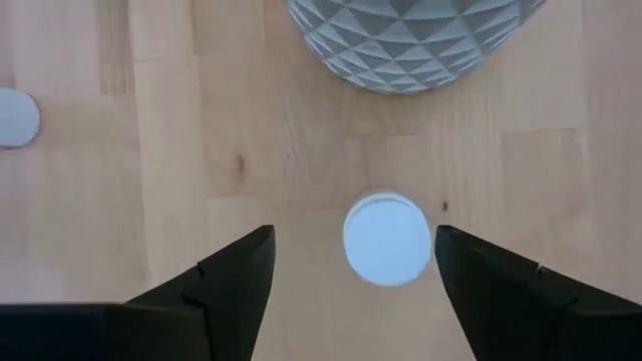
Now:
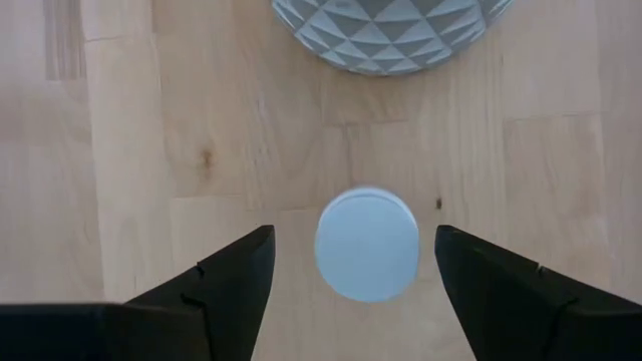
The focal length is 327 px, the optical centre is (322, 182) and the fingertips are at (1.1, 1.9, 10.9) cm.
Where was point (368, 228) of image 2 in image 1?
[391, 226]
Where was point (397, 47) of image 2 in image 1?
[412, 76]
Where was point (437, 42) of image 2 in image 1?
[439, 66]
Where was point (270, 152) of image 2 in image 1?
[297, 160]
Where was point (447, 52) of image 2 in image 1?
[453, 78]
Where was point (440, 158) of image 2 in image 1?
[447, 167]
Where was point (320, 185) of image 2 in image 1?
[341, 188]
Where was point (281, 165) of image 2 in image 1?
[306, 171]
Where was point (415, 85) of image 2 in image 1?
[425, 104]
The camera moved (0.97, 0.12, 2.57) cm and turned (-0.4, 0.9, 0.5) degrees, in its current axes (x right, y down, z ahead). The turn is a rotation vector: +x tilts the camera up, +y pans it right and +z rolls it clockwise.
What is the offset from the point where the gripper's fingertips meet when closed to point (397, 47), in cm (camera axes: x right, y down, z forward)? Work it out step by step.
Match in image 1: (412, 76)
Lens distortion: small
Corrected for the turn = (412, 76) rotated by (0.4, -0.9, -0.5) degrees = (406, 73)
Disparity in y = 73 - 47 = 26 px
Pixels from centre = 73 - 182 = -109 px
Depth = (focal length × move down - pixels from centre × move ahead) / disparity = (327 × 0.12 - (-109) × 2.57) / 26 = (39.24 - (-280.13)) / 26 = 319.37 / 26 = 12.3 cm
Right of the camera = (x - centre x) × depth / focal length = (397 - 322) × 12.3 / 327 = 2.8 cm
Down from the camera = (y - centre y) × depth / focal length = (47 - 182) × 12.3 / 327 = -5.1 cm
Offset = (right, down, depth) - fingertips = (2.8, -5.1, 12.3) - (1.1, 1.9, 10.9) = (1.7, -7.0, 1.4) cm
Between the fingers? no
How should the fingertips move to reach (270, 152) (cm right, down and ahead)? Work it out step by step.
Match in image 1: (297, 160)
Lens distortion: small
Corrected for the turn = (297, 160) rotated by (0.4, -0.9, -0.5) degrees = (292, 158)
Disparity in x = 292 - 270 = 22 px
Pixels from centre = 292 - 322 = -30 px
Depth = (focal length × move right - pixels from centre × move ahead) / disparity = (327 × 0.97 - (-30) × 2.57) / 22 = (317.19 - (-77.1)) / 22 = 394.29 / 22 = 17.9 cm
Right of the camera = (x - centre x) × depth / focal length = (270 - 322) × 17.9 / 327 = -2.8 cm
Down from the camera = (y - centre y) × depth / focal length = (152 - 182) × 17.9 / 327 = -1.6 cm
Offset = (right, down, depth) - fingertips = (-2.8, -1.6, 17.9) - (1.1, 1.9, 10.9) = (-3.9, -3.5, 7.0) cm
Between the fingers? no
